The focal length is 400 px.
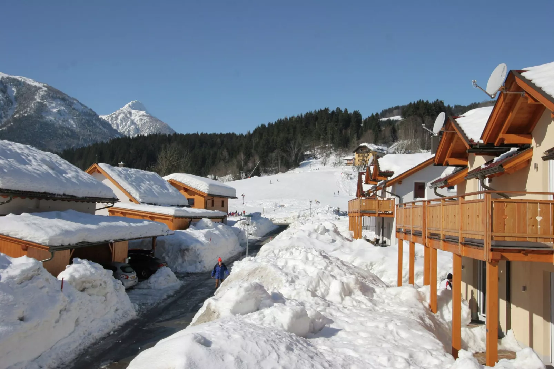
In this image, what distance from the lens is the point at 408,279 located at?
14875 millimetres

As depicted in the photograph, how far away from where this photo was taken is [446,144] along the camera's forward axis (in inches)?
572

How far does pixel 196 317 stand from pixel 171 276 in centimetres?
1058

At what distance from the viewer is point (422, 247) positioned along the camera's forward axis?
22.7 meters

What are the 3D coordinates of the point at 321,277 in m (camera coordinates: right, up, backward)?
(1.39, -2.93, -12.71)

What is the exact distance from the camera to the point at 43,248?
43.1ft

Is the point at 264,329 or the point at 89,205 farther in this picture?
the point at 89,205

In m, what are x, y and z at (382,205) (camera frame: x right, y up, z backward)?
(7.30, -1.43, -28.06)

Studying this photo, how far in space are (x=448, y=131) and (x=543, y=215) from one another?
713 centimetres

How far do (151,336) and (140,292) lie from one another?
20.4ft

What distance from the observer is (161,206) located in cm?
3300

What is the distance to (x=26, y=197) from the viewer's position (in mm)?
16250

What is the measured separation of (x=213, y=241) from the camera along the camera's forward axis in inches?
1112

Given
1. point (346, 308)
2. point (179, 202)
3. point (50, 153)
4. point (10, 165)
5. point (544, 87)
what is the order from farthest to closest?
point (179, 202) > point (50, 153) > point (10, 165) > point (346, 308) > point (544, 87)

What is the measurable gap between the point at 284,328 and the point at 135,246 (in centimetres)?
2023

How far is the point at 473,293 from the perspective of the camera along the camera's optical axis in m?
13.5

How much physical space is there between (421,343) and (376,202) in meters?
19.9

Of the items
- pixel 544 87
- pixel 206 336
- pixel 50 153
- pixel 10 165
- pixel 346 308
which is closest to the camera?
pixel 206 336

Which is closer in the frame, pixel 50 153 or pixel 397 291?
pixel 397 291

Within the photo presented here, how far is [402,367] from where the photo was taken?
7285 millimetres

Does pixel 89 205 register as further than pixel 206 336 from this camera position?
Yes

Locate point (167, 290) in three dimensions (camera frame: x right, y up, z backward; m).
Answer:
(-5.03, -4.87, -18.50)

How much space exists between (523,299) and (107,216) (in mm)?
17902
